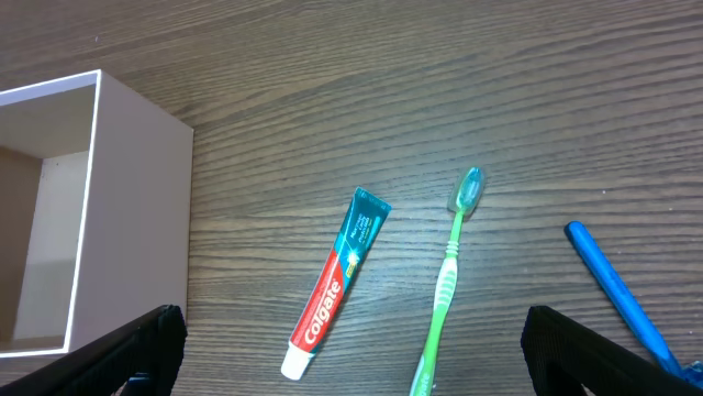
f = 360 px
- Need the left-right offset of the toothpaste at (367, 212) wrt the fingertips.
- Right by 0.5 inches.
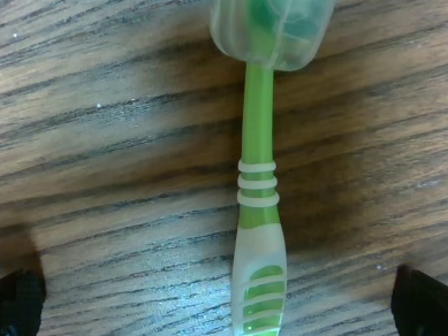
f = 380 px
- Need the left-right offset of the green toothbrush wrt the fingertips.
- Right by 0.5 inches.
